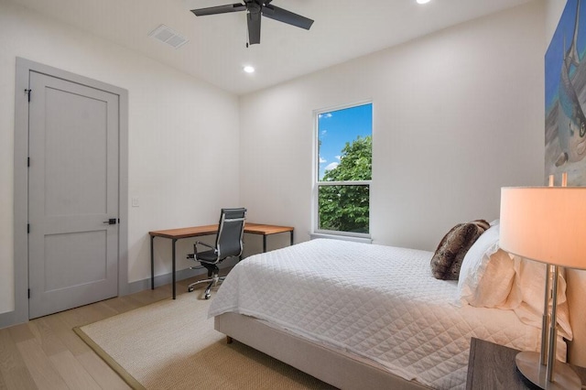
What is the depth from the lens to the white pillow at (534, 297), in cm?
123.6
